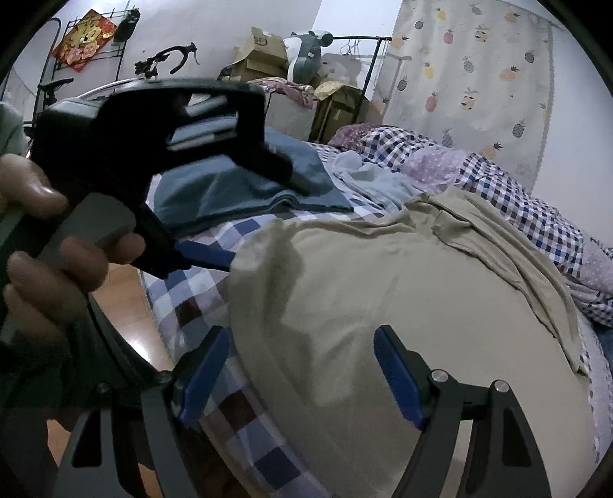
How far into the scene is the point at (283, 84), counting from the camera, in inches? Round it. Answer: 40
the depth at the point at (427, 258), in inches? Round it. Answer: 10
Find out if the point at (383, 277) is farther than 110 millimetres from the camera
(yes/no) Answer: Yes.
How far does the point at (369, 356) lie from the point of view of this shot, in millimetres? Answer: 147
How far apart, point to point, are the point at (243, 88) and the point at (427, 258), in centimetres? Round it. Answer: 26
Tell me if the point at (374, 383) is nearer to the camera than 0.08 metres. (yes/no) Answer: No.
